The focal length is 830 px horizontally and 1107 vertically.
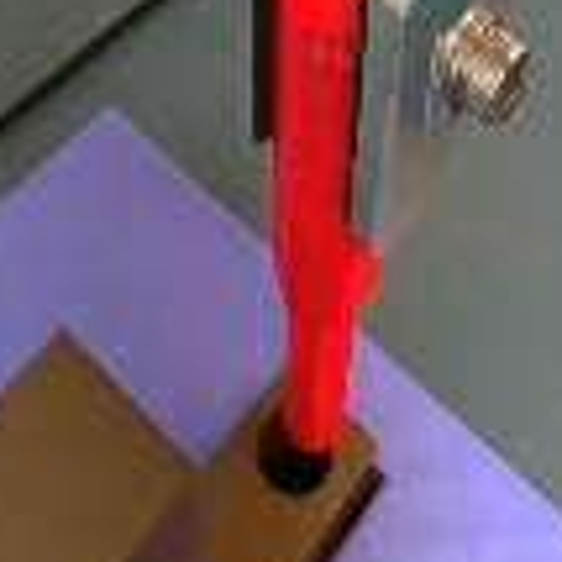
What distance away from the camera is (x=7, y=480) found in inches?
4.62

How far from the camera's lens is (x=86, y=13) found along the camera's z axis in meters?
0.361

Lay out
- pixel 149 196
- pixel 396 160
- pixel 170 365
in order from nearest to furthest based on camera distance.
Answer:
1. pixel 396 160
2. pixel 170 365
3. pixel 149 196

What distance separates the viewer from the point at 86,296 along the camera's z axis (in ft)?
0.772

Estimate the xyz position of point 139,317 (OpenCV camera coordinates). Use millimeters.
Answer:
(-40, 8, 232)

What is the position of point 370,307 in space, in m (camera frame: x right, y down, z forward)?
(0.033, 0.007, 0.306)

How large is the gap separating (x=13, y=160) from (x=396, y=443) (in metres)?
0.198

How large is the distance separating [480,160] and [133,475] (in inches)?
10.07

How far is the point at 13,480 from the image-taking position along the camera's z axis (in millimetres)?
117

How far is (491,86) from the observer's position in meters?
0.111

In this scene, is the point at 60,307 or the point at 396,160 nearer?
the point at 396,160

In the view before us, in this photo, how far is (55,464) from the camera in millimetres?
119

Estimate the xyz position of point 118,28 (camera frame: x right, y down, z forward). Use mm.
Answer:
(-75, -87, 380)

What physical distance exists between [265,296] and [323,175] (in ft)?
0.328

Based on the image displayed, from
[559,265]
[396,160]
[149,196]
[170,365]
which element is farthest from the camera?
[559,265]

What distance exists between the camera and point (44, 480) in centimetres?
11.8

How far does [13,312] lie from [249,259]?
0.068 m

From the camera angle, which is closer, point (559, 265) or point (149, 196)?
point (149, 196)

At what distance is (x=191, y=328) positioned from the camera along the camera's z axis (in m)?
0.231

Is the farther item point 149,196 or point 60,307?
point 149,196

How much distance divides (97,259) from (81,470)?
0.128 m

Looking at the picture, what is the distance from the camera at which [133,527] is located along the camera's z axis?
11.5 centimetres

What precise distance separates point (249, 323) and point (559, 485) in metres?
0.116
